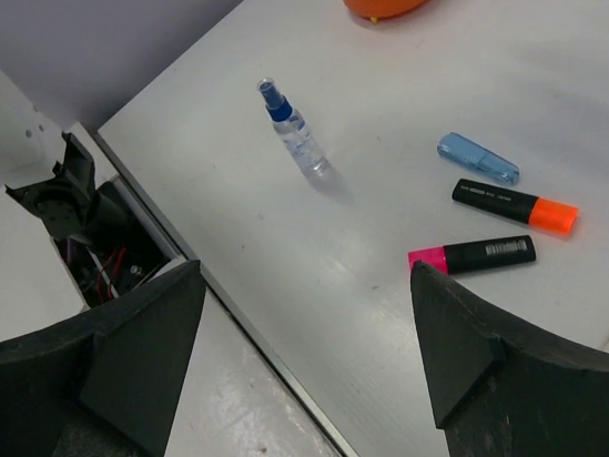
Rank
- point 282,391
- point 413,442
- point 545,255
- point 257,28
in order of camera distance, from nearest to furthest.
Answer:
1. point 413,442
2. point 545,255
3. point 282,391
4. point 257,28

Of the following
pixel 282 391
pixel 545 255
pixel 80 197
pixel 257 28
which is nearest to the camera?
pixel 545 255

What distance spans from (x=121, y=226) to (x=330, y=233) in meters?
0.266

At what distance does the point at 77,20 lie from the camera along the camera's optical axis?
2.167ft

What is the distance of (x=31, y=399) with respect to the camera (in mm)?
66

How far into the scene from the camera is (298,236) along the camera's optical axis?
1.518 ft

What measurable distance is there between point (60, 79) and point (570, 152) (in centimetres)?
72.2

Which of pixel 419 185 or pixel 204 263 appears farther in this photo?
pixel 204 263

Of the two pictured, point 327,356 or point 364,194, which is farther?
point 364,194

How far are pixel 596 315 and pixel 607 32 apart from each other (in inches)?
12.26

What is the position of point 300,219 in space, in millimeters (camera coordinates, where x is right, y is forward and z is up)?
(-5, 474, 10)

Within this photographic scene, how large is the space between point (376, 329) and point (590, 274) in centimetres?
17.9

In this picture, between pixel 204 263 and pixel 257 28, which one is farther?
pixel 257 28

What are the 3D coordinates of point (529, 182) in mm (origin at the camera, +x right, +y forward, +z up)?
(208, 391, 43)

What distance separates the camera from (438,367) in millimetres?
113

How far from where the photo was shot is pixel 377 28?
1.893 feet

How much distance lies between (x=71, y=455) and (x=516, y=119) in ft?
1.507

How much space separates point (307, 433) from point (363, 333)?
0.307 feet

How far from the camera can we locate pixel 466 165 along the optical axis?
1.381 ft

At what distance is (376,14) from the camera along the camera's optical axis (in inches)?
22.14

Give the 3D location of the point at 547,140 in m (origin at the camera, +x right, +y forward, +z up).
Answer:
(0.234, 0.404, 0.085)

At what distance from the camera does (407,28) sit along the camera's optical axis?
554mm

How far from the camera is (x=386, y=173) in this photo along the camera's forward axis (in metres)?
0.458
